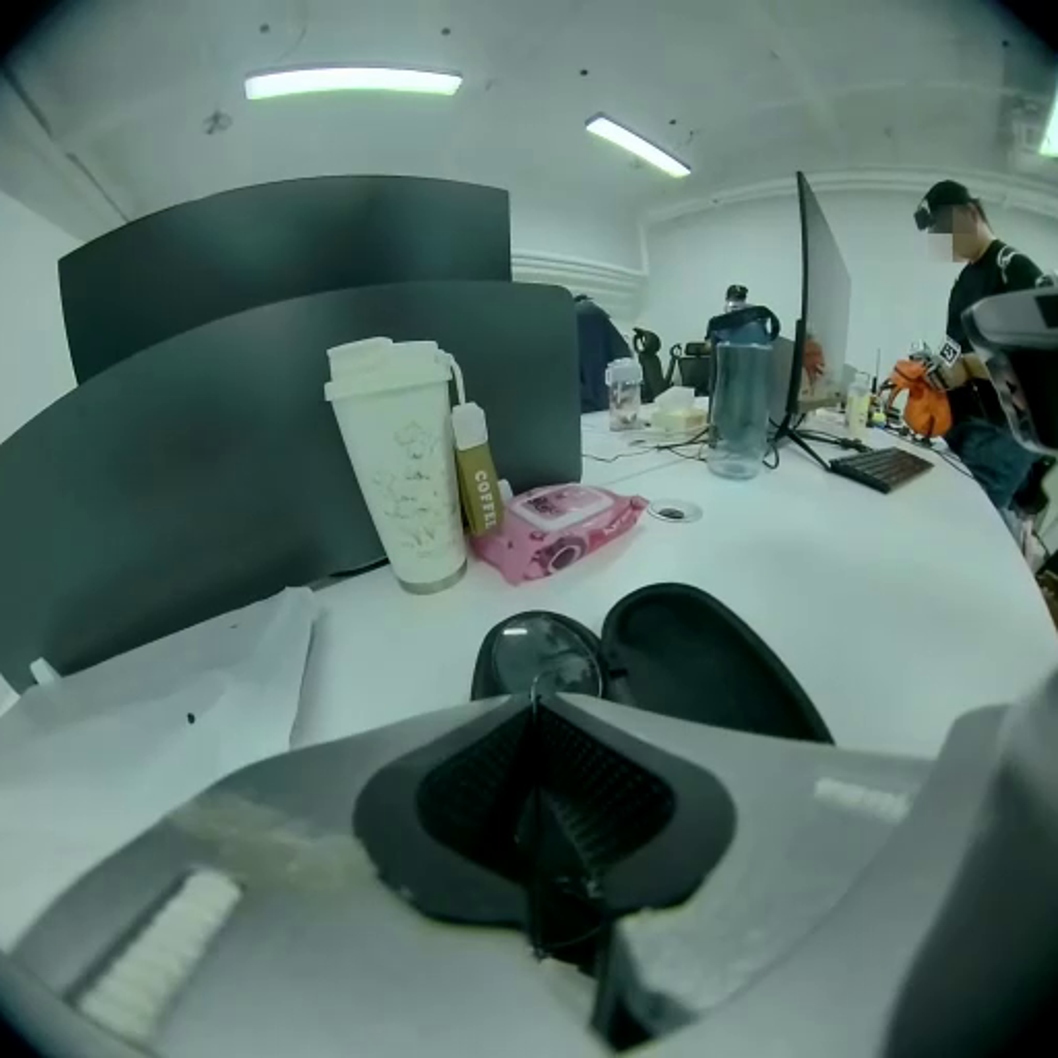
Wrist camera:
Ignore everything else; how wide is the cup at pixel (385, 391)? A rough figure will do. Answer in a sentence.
The true width of the cup at pixel (385, 391) is 0.07 meters.

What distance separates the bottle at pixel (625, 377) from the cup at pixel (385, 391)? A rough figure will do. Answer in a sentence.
The bottle at pixel (625, 377) and the cup at pixel (385, 391) sit about 0.67 meters from each other.

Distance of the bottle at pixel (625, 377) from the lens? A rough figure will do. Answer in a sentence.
The estimated depth of the bottle at pixel (625, 377) from the camera is 0.68 meters.

